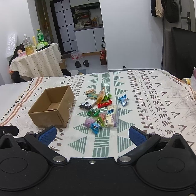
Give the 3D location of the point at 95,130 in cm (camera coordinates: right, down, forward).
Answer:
(-1.1, 12.5, 41.9)

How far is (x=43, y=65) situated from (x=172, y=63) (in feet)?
3.88

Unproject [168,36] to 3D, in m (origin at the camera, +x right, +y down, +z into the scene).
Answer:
(0.553, -0.477, 0.655)

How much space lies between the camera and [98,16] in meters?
2.59

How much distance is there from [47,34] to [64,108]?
3.43 meters

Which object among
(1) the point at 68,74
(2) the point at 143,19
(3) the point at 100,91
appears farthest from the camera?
(1) the point at 68,74

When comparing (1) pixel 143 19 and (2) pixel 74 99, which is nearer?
(2) pixel 74 99

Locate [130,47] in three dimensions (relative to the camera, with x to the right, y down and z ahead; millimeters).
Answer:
(500, -767, 1565)

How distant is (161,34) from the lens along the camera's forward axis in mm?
1330

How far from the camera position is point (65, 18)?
268.0cm

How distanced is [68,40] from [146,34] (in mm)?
2555

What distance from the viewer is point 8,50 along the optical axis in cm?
133.1

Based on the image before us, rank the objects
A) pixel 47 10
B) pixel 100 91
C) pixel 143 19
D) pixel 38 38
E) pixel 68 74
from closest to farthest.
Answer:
pixel 100 91 → pixel 38 38 → pixel 143 19 → pixel 68 74 → pixel 47 10

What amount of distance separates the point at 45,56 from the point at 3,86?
2.269 feet

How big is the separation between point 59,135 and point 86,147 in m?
0.13

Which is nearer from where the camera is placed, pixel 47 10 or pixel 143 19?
pixel 143 19

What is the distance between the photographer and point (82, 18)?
261.6 centimetres

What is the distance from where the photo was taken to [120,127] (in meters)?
0.42

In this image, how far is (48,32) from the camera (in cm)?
282.9

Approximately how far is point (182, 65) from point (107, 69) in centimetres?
148.1

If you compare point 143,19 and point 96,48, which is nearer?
point 143,19

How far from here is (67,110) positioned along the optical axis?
1.568ft

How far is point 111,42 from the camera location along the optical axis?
5.057 feet
